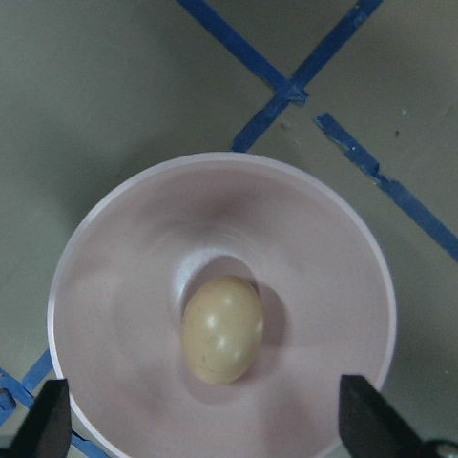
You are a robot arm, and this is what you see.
(1) Which direction in the image, down or up, should the egg be moved toward the pink bowl near 198,217?
Solution: up
(2) On which side of the gripper's jaws does the egg appear in the photo, left or right?
Solution: right
